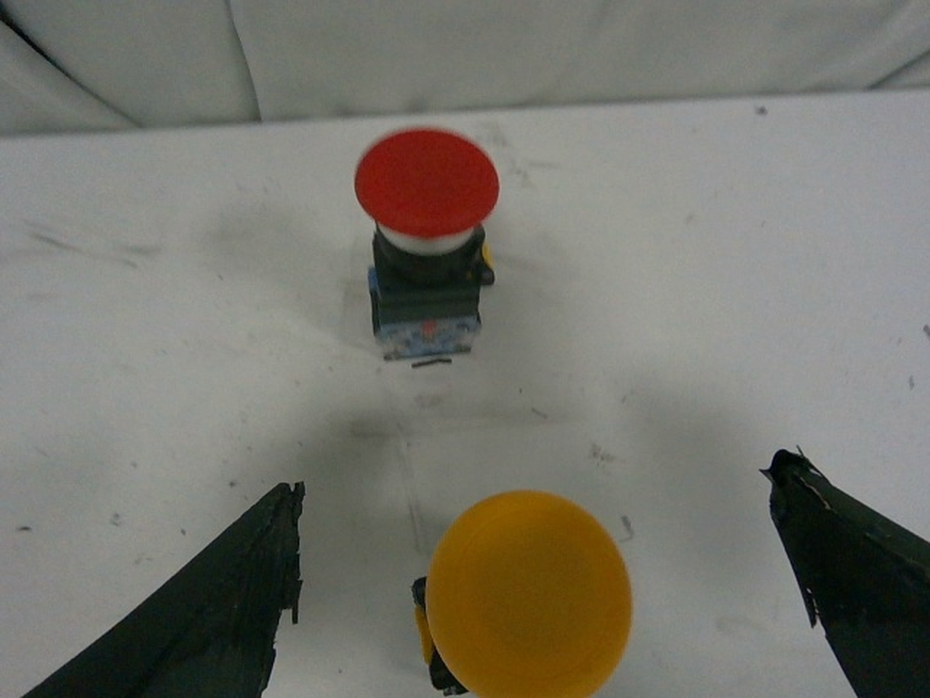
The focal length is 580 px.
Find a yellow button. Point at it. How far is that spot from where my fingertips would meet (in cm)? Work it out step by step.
Where the fingertips would meet: at (512, 486), depth ≈ 10.0 cm
Yellow button: at (528, 582), depth ≈ 10.4 cm
Ahead = object depth − fingertip depth = 10.4 − 10.0 = 0.4 cm
Right of the fingertips ≈ 0.3 cm
Down from the fingertips ≈ 1.8 cm
Total distance = √(ahead² + right² + down²) = √(0.4² + 0.3² + 1.8²) = 1.9 cm
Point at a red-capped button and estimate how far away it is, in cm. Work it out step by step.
Position in the image: (427, 185)
Edge pixels: (357, 166), (496, 200)
Apparent size = √((496 − 357)² + (200 − 166)²) = 143 px
True size ≈ 3.8 cm
Distance = focal length × true size ÷ apparent size = 580 × 3.8 ÷ 143 = 15.4 cm
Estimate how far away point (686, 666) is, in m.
0.171
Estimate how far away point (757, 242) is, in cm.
25.6
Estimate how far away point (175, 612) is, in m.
0.069
